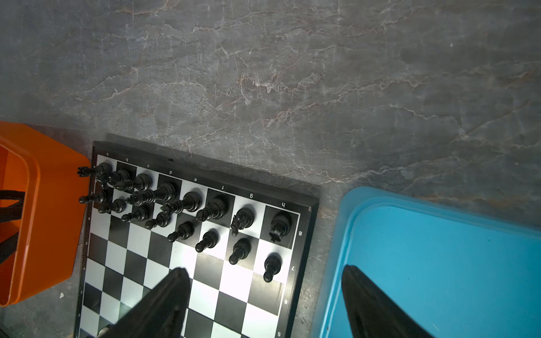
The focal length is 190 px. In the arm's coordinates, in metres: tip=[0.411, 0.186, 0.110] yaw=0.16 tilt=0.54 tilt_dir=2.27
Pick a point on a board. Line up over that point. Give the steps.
Board: pixel (237, 305)
Where the gripper would land: (283, 235)
Offset right in the image ≈ -0.051 m
Offset up in the image ≈ -0.079 m
Image right, in the arm's axes = (cos(yaw), sin(yaw)) = (cos(0.16), sin(0.16)) = (0.987, 0.159)
Image up, in the arm's axes = (-sin(yaw), cos(yaw)) = (-0.159, 0.987)
Move = offset right × image right + offset up × image up = -0.051 × (0.987, 0.159) + (-0.079) × (-0.159, 0.987) = (-0.038, -0.086) m
Goal = tip + move = (0.411, 0.186) + (-0.038, -0.086) = (0.373, 0.100) m
Distance to move = √((-0.038)² + (-0.086)²) = 0.094 m
Lined up before the move (within 0.02 m)? 0.094 ≥ 0.02, so no
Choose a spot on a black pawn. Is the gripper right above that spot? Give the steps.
Black pawn: pixel (273, 264)
Where the gripper would land: (283, 235)
Offset right in the image ≈ -0.013 m
Offset up in the image ≈ -0.031 m
Image right, in the arm's axes = (cos(yaw), sin(yaw)) = (cos(0.16), sin(0.16)) = (0.987, 0.159)
Image up, in the arm's axes = (-sin(yaw), cos(yaw)) = (-0.159, 0.987)
Move = offset right × image right + offset up × image up = -0.013 × (0.987, 0.159) + (-0.031) × (-0.159, 0.987) = (-0.008, -0.033) m
Goal = tip + move = (0.411, 0.186) + (-0.008, -0.033) = (0.403, 0.153) m
Distance to move = √((-0.008)² + (-0.033)²) = 0.034 m
Lined up (within 0.02 m)? 0.034 ≥ 0.02, so no
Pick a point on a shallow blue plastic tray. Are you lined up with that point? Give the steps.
Shallow blue plastic tray: pixel (455, 264)
Where the gripper would land: (283, 235)
Offset right in the image ≈ 0.131 m
Offset up in the image ≈ -0.022 m
Image right, in the arm's axes = (cos(yaw), sin(yaw)) = (cos(0.16), sin(0.16)) = (0.987, 0.159)
Image up, in the arm's axes = (-sin(yaw), cos(yaw)) = (-0.159, 0.987)
Move = offset right × image right + offset up × image up = 0.131 × (0.987, 0.159) + (-0.022) × (-0.159, 0.987) = (0.133, -0.001) m
Goal = tip + move = (0.411, 0.186) + (0.133, -0.001) = (0.544, 0.185) m
Distance to move = √(0.133² + (-0.001)²) = 0.133 m
Lined up (within 0.02 m)? 0.133 ≥ 0.02, so no
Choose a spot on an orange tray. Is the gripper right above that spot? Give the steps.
Orange tray: pixel (40, 163)
Where the gripper would land: (283, 235)
Offset right in the image ≈ -0.277 m
Offset up in the image ≈ 0.054 m
Image right, in the arm's axes = (cos(yaw), sin(yaw)) = (cos(0.16), sin(0.16)) = (0.987, 0.159)
Image up, in the arm's axes = (-sin(yaw), cos(yaw)) = (-0.159, 0.987)
Move = offset right × image right + offset up × image up = -0.277 × (0.987, 0.159) + 0.054 × (-0.159, 0.987) = (-0.282, 0.009) m
Goal = tip + move = (0.411, 0.186) + (-0.282, 0.009) = (0.129, 0.195) m
Distance to move = √((-0.282)² + 0.009²) = 0.282 m
Lined up (within 0.02 m)? 0.282 ≥ 0.02, so no
